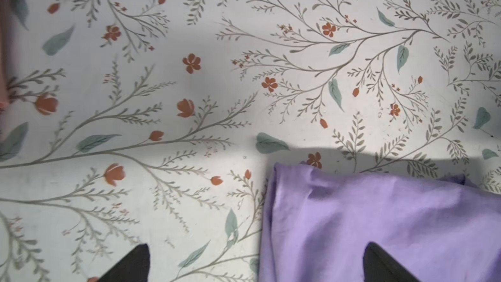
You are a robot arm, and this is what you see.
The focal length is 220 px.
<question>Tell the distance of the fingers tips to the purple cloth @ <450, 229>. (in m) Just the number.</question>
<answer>0.207</answer>
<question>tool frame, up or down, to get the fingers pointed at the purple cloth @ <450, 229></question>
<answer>down</answer>
